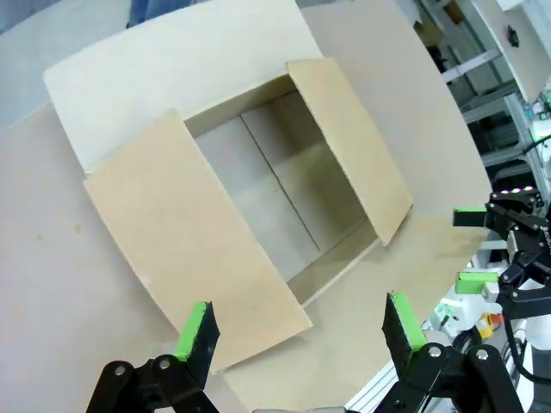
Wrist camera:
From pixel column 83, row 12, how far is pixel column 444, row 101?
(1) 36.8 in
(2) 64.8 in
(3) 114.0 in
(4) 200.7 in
2
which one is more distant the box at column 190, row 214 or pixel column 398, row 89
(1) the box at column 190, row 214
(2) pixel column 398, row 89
2
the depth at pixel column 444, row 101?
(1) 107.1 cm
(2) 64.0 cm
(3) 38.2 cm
2
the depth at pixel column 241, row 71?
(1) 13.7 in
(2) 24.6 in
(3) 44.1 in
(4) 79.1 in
1
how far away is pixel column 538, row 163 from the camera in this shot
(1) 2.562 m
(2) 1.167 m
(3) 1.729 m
2
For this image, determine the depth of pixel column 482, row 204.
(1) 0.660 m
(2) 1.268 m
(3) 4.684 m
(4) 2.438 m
1
